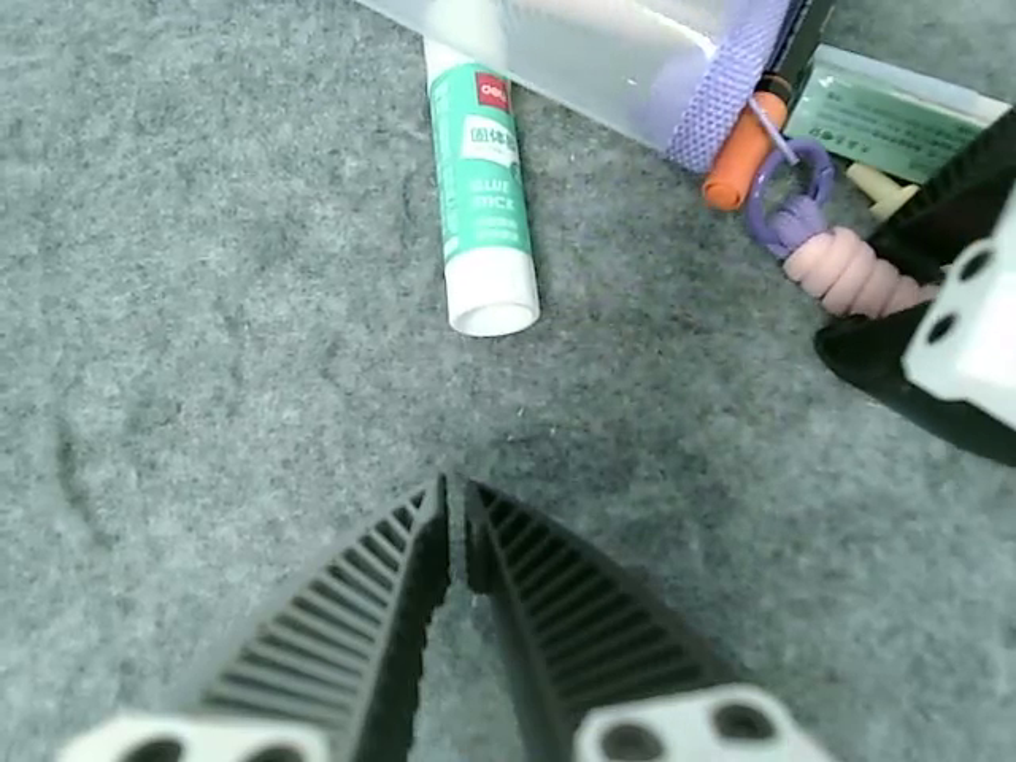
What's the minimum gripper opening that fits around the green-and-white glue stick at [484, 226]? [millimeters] Looks like 19 millimeters.
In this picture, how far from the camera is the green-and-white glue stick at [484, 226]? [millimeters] 153 millimeters.
